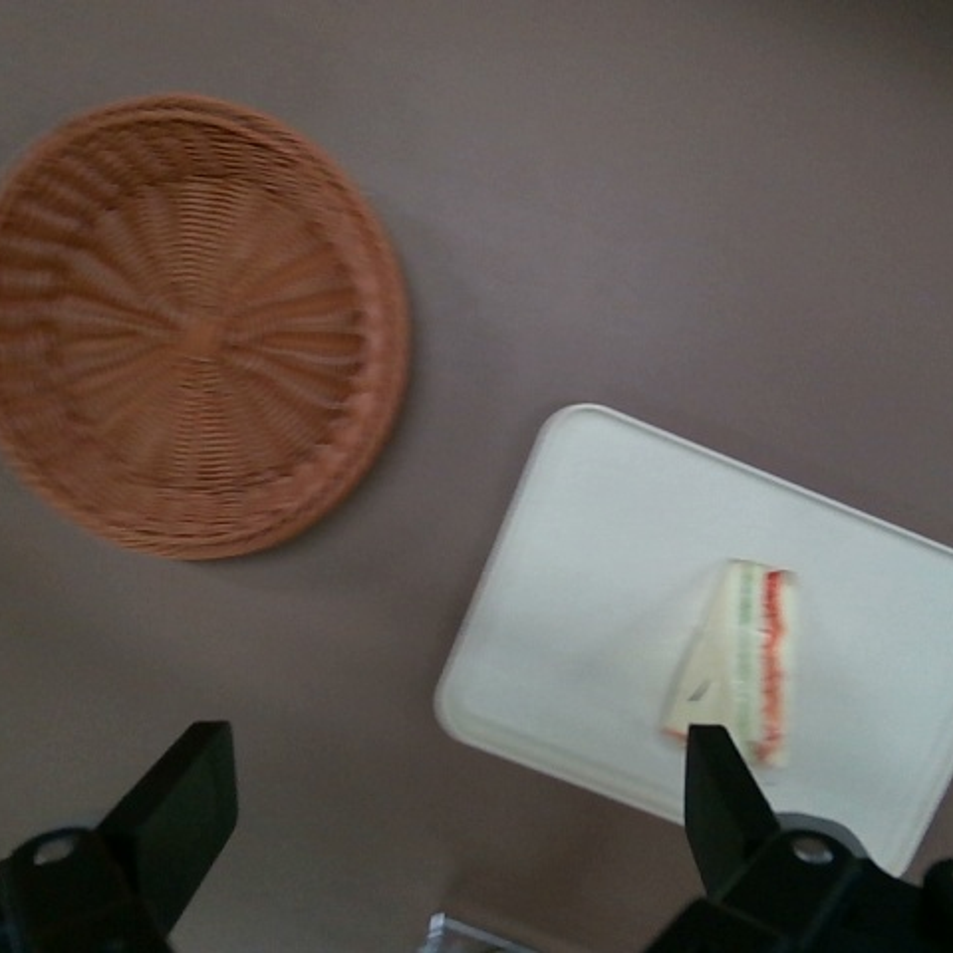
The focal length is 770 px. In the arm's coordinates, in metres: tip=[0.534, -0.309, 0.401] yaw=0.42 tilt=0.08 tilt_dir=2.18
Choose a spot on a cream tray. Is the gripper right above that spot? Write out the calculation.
Cream tray: at (576, 596)
Where the gripper would land: (512, 513)
Gap right in the picture ≈ 0.046 m
Gap up in the picture ≈ -0.061 m
Picture right, in the arm's axes = (cos(yaw), sin(yaw)) = (cos(0.42), sin(0.42)) = (0.913, 0.408)
Picture up, in the arm's axes = (-sin(yaw), cos(yaw)) = (-0.408, 0.913)
Move = gap right * picture right + gap up * picture up = 0.046 * (0.913, 0.408) + (-0.061) * (-0.408, 0.913) = (0.067, -0.037) m
Target = tip + move = (0.534, -0.309) + (0.067, -0.037) = (0.601, -0.346) m
Distance to move = sqrt(0.067^2 + (-0.037)^2) = 0.077 m
Lined up (within 0.02 m)? 0.077 >= 0.02, so no
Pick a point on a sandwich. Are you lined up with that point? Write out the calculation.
Sandwich: at (741, 664)
Where the gripper would land: (512, 513)
Gap right in the picture ≈ 0.167 m
Gap up in the picture ≈ -0.113 m
Picture right, in the arm's axes = (cos(yaw), sin(yaw)) = (cos(0.42), sin(0.42)) = (0.913, 0.408)
Picture up, in the arm's axes = (-sin(yaw), cos(yaw)) = (-0.408, 0.913)
Move = gap right * picture right + gap up * picture up = 0.167 * (0.913, 0.408) + (-0.113) * (-0.408, 0.913) = (0.199, -0.035) m
Target = tip + move = (0.534, -0.309) + (0.199, -0.035) = (0.733, -0.344) m
Distance to move = sqrt(0.199^2 + (-0.035)^2) = 0.202 m
Lined up (within 0.02 m)? 0.202 >= 0.02, so no
